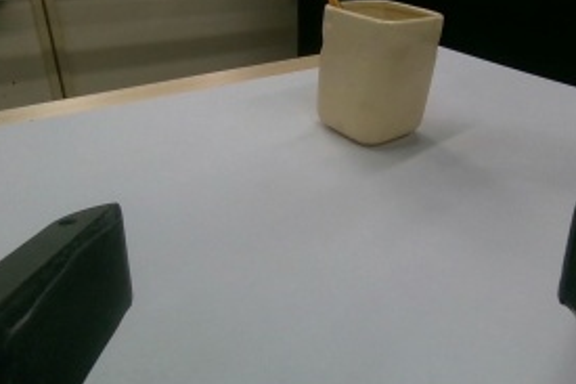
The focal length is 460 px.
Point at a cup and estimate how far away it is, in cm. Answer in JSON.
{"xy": [380, 68], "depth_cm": 36.8}
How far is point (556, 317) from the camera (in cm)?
24.6
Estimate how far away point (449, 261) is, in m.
0.282
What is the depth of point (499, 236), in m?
0.308
